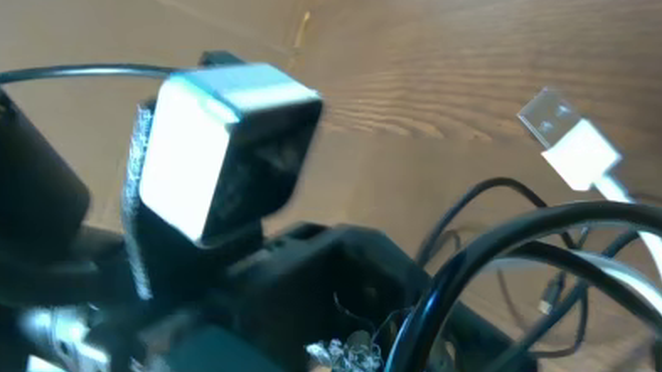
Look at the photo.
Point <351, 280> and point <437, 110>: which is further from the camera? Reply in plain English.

Of point <351, 280> and point <437, 110>, the more distant from the viewpoint is point <437, 110>.

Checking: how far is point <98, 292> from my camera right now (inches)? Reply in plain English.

The distance between the camera and point <98, 292> comes out to 7.3 inches.

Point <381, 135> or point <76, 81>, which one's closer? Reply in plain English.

Between point <76, 81> and point <381, 135>, the lens is nearest to point <381, 135>.

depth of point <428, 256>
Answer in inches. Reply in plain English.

The distance between the camera and point <428, 256> comes out to 19.8 inches.

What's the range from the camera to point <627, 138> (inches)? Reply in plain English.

The distance from the camera to point <627, 138> is 13.9 inches.

